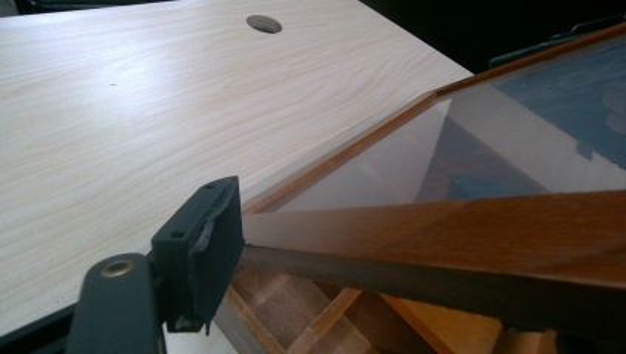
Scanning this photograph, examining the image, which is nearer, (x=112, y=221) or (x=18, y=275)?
(x=18, y=275)

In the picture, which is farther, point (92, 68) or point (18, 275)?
point (92, 68)

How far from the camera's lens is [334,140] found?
32.4 centimetres

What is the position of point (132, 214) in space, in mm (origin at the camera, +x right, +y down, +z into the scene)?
(-123, 25, 217)

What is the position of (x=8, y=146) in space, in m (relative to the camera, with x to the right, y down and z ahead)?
(-0.216, -0.022, 0.225)

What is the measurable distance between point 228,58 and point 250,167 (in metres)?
0.166

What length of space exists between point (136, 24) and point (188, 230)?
38.7 cm

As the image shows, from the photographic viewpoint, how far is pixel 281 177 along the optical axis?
274mm

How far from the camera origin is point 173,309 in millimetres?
69

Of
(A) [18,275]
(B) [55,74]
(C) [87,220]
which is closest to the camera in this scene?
(A) [18,275]

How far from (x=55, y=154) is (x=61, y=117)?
41 mm

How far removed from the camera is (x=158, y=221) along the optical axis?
8.64 inches

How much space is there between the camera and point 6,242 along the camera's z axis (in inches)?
7.34

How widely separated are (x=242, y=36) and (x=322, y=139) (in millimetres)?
194

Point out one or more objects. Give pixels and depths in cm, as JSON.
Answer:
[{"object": "lid", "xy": [473, 221], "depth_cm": 6.5}]

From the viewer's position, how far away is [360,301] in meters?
0.207

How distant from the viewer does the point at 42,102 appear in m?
0.258

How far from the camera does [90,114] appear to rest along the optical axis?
26.3cm
